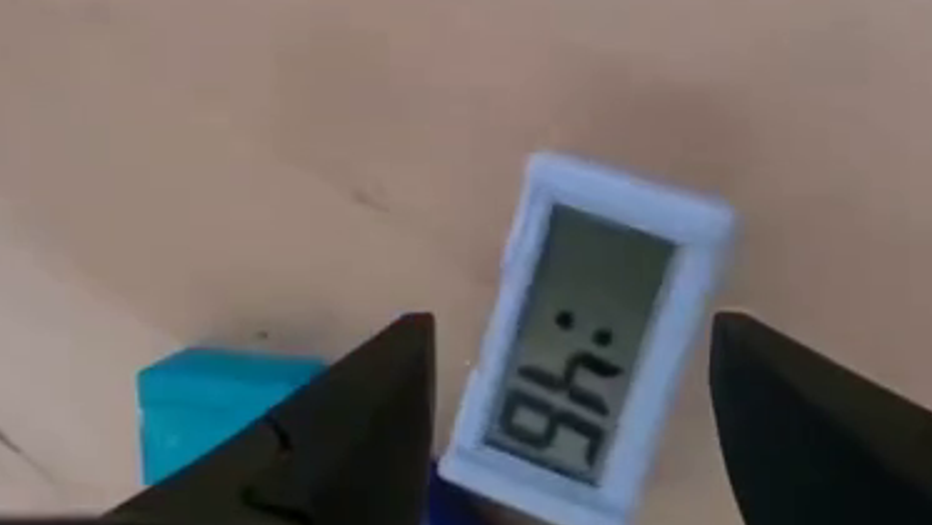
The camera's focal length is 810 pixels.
**Question:** How far must the end effector move forward until its tips are level with the grey number display in inches?
**Answer:** ~1.1 inches

**Question:** gripper to the teal block: go left or go right?
**Answer:** left

**Question:** What vertical offset, in the gripper frame, lies between the grey number display and the gripper's approach axis in inches?
**Answer:** down 0.8 inches

**Question:** Along the direction of approach, how far does the teal block lie ahead of the tips in inches?
**Answer:** ~1.5 inches

